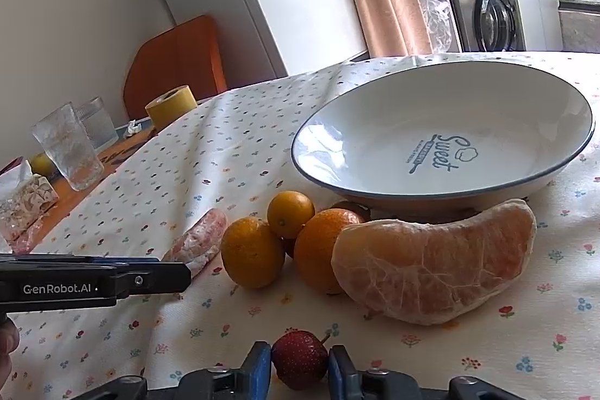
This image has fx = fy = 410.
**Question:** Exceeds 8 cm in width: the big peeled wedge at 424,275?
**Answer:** Nope.

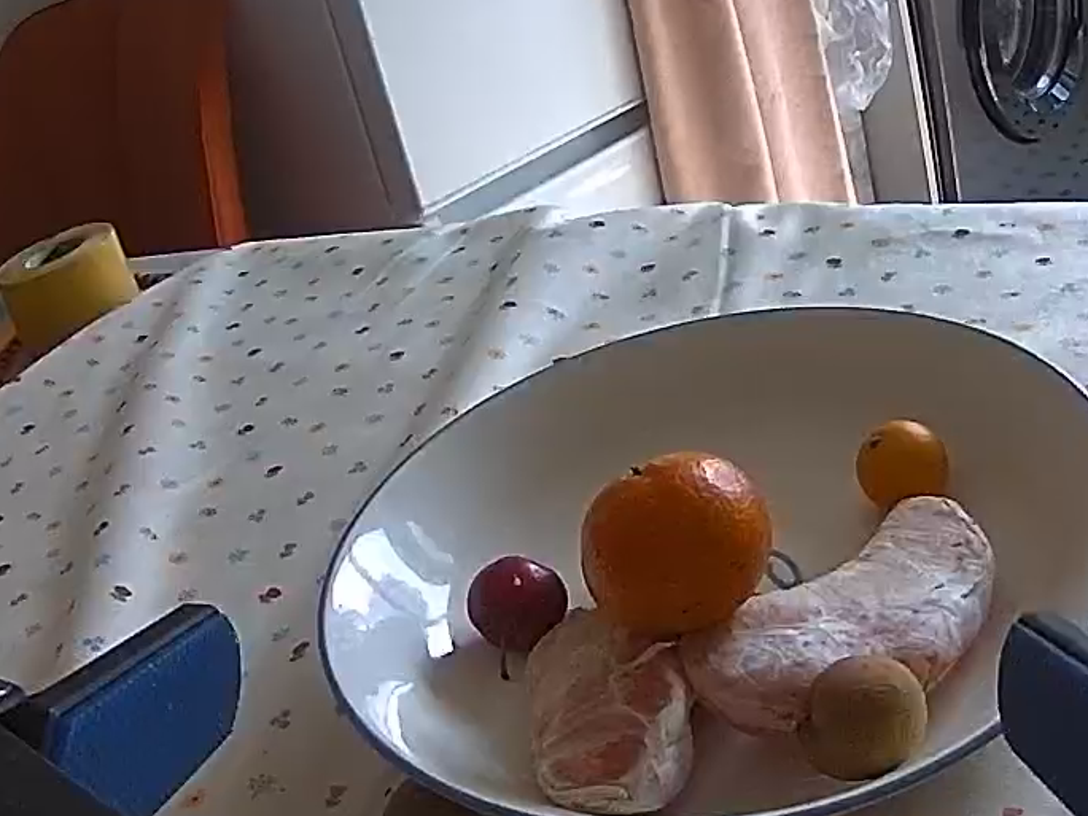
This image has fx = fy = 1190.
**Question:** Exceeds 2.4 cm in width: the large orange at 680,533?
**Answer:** Yep.

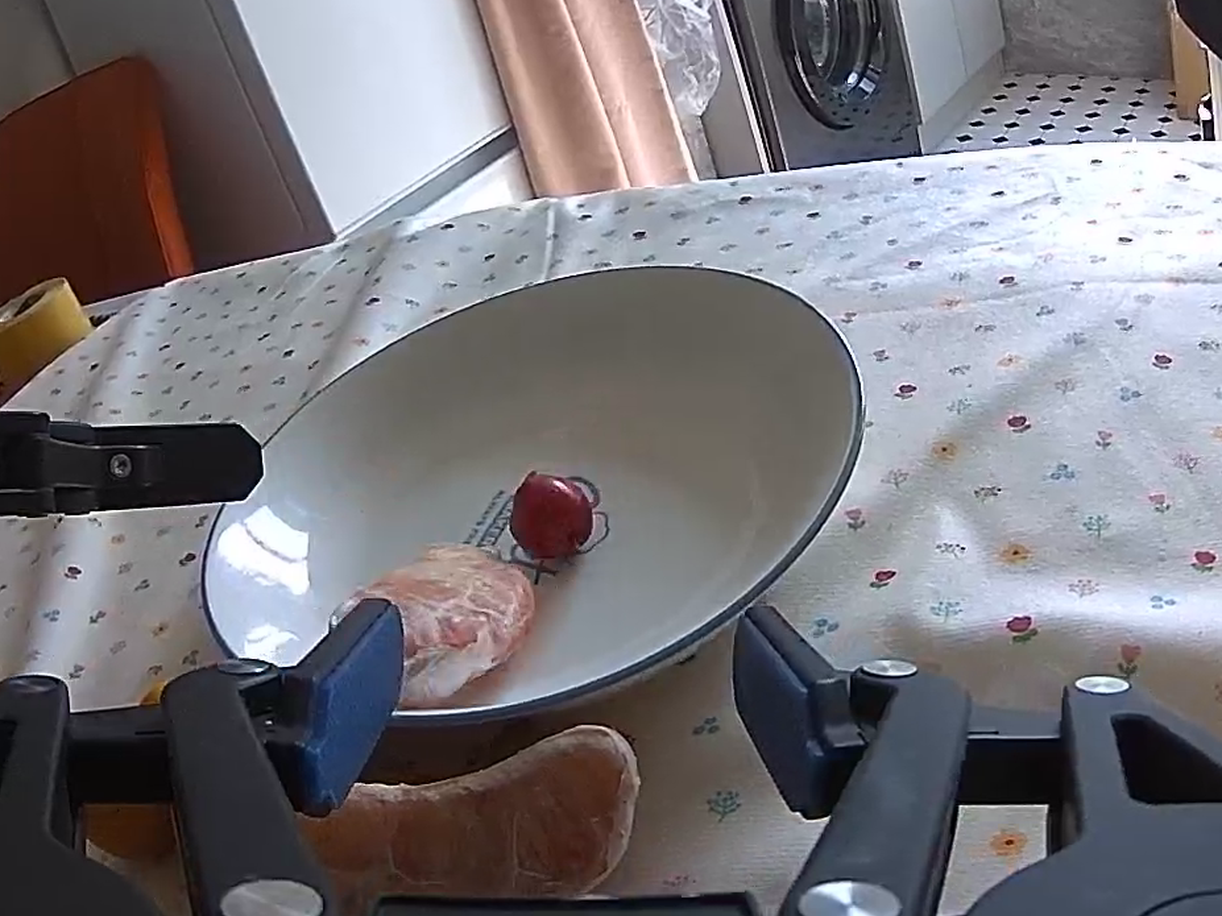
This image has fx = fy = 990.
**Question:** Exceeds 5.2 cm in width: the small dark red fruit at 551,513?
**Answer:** Nope.

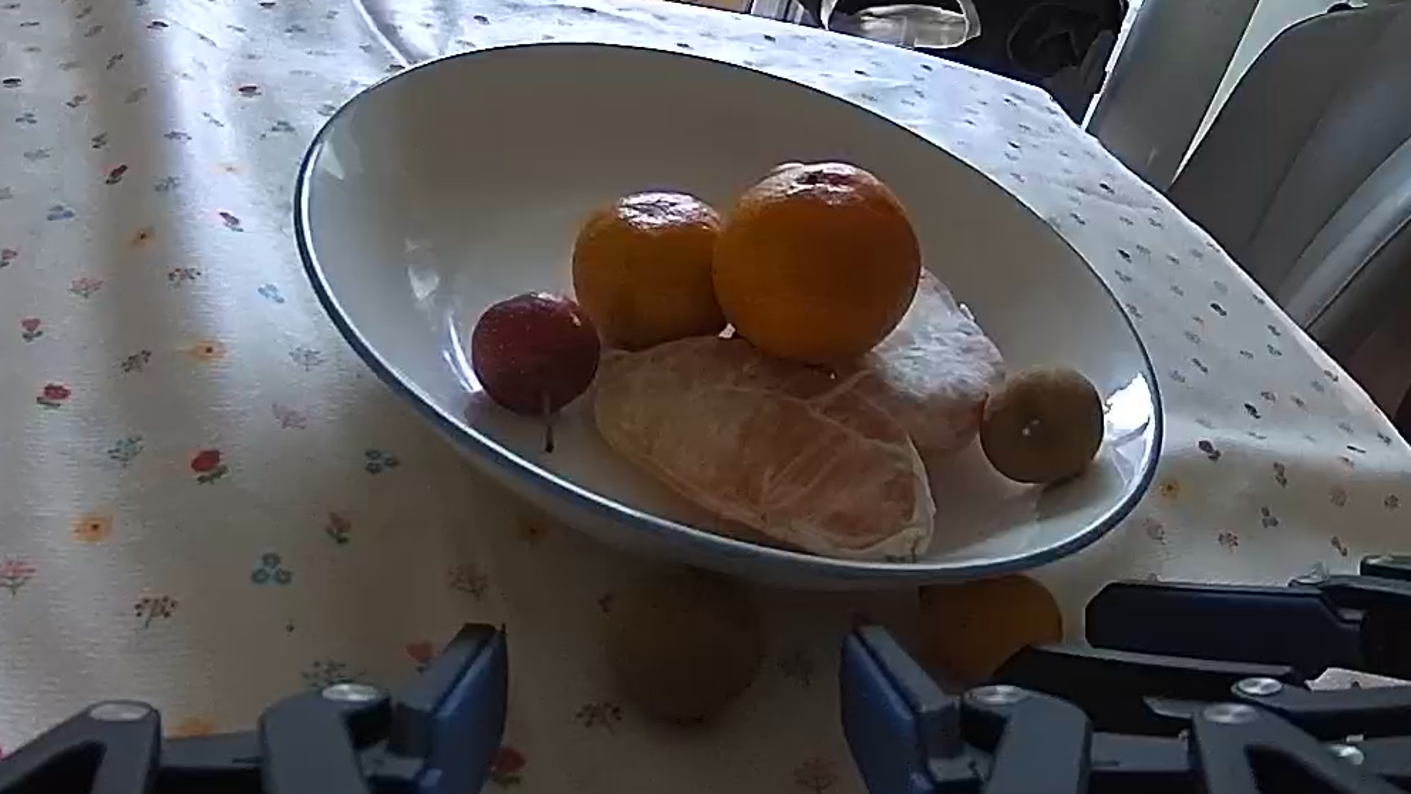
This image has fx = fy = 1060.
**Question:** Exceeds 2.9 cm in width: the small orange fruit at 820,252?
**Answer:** Yep.

